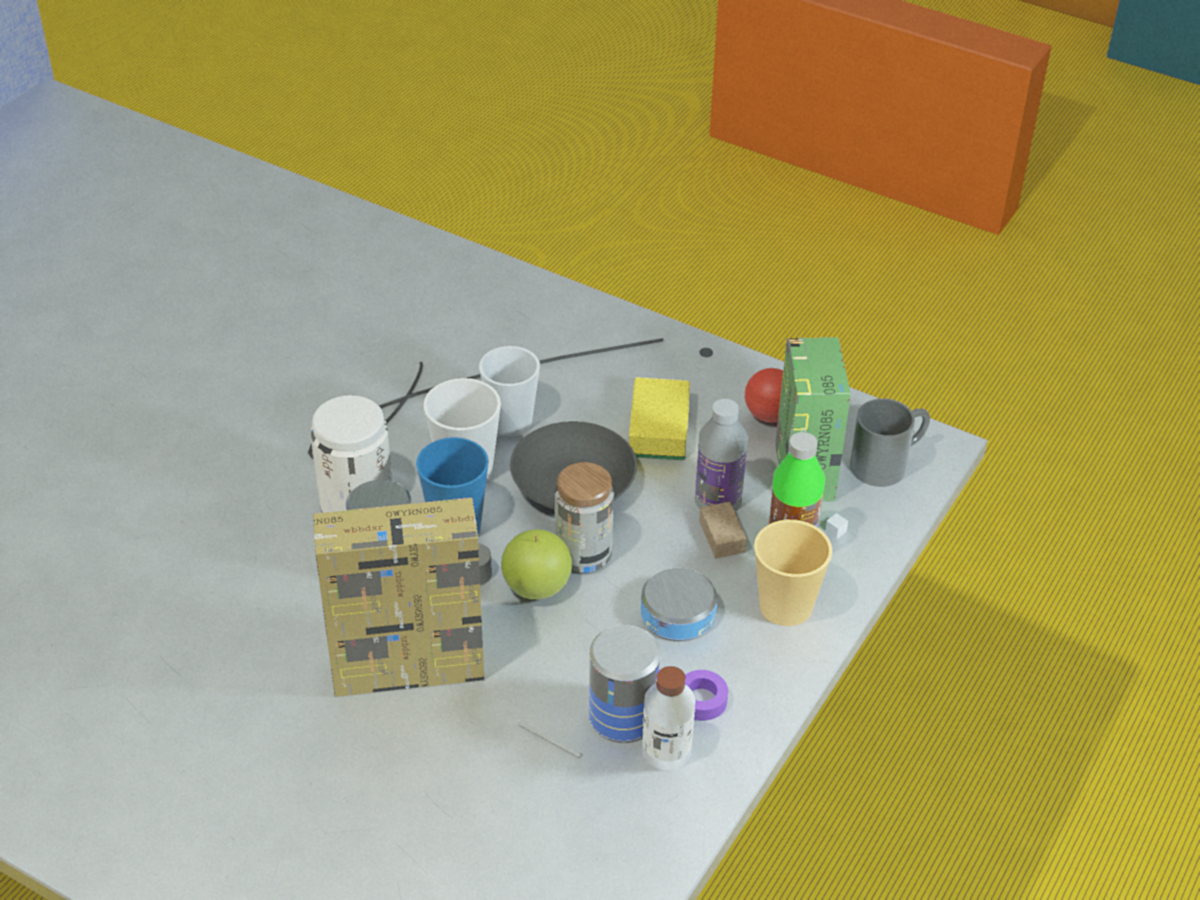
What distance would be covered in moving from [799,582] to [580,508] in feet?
0.843

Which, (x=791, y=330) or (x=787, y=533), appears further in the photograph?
(x=791, y=330)

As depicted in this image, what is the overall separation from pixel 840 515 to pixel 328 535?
0.661m

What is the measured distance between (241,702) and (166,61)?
2.852 meters

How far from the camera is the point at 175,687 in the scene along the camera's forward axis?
2.019m

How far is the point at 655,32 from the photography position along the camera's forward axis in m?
4.624

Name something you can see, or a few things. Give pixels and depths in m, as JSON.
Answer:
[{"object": "bottle", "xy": [668, 720], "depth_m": 1.890}, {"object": "cube", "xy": [836, 526], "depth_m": 2.184}]

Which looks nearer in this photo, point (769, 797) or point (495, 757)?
point (495, 757)

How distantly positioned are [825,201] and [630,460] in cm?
201.0

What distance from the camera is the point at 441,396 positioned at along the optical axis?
7.279 ft

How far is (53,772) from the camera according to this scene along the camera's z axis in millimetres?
1936

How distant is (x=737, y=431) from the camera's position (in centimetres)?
214.6

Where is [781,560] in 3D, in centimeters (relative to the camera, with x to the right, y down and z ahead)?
(20.6, 12.6, 210.9)

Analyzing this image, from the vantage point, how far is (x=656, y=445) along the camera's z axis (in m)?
2.272

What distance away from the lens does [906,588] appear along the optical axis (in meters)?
3.287

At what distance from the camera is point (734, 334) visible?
149.00 inches

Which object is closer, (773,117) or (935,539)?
(935,539)

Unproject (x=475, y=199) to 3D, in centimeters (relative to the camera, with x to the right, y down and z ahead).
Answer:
(-27.6, -55.5, 410.8)
